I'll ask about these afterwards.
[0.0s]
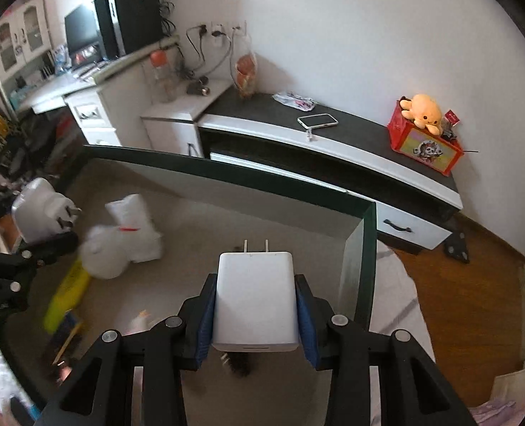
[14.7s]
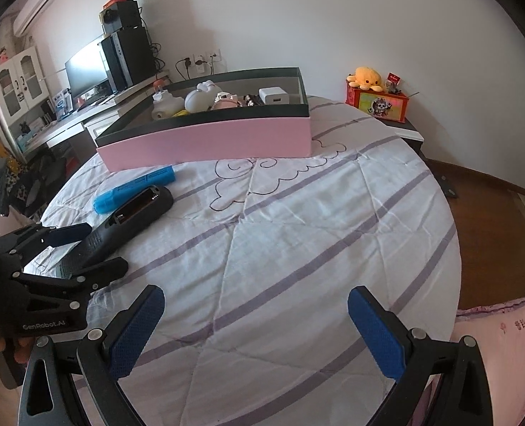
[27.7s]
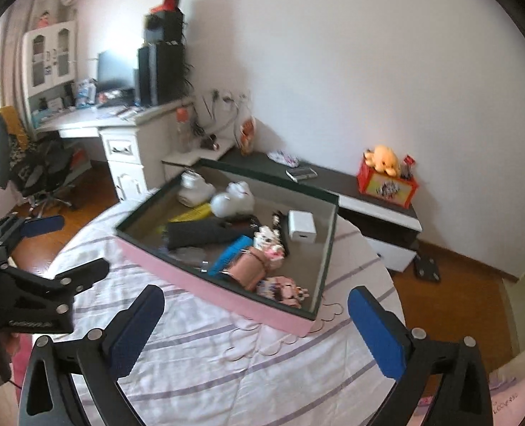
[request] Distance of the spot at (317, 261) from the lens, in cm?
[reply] The image puts the spot at (317, 261) at a depth of 31.6 cm.
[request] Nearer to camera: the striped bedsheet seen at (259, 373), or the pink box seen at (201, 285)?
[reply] In the comparison between the striped bedsheet seen at (259, 373) and the pink box seen at (201, 285), the closer to the camera is the striped bedsheet.
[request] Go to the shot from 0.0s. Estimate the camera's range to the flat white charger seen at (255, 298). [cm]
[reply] The flat white charger seen at (255, 298) lies at roughly 9.5 cm from the camera.
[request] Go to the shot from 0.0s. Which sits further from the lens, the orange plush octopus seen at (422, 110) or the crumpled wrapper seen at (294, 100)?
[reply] Comparing the orange plush octopus seen at (422, 110) and the crumpled wrapper seen at (294, 100), the more distant object is the crumpled wrapper.
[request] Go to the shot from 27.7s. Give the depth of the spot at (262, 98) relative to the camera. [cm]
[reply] The spot at (262, 98) appears at a camera distance of 115.2 cm.
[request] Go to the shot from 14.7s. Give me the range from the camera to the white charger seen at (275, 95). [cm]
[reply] Measured from the camera, the white charger seen at (275, 95) is 31.3 cm away.
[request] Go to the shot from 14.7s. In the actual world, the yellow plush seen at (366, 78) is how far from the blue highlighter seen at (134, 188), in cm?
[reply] The segment joining the yellow plush seen at (366, 78) and the blue highlighter seen at (134, 188) has a length of 114.0 cm.
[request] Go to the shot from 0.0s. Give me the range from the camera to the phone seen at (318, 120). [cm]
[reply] Looking through the camera, the phone seen at (318, 120) is about 83.4 cm away.
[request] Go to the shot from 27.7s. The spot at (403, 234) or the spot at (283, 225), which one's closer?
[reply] Between the spot at (283, 225) and the spot at (403, 234), the one more in the foreground is the spot at (283, 225).
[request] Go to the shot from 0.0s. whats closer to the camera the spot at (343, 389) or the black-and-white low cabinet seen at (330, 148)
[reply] Looking at the spot at (343, 389) and the black-and-white low cabinet seen at (330, 148), what sits nearer the lens is the spot at (343, 389).
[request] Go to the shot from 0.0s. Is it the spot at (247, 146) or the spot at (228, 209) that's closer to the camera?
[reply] Checking the spot at (247, 146) against the spot at (228, 209), the one with less depth is the spot at (228, 209).
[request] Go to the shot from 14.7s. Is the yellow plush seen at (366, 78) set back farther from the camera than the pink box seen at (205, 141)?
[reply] yep
